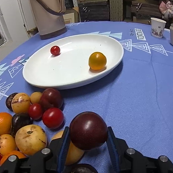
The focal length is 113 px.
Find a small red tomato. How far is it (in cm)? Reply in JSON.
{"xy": [55, 50], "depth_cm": 30.1}
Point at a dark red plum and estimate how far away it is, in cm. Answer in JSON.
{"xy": [88, 130], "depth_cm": 10.0}
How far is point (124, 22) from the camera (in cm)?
54.2
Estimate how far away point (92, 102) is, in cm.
19.5
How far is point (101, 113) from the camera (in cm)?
17.8
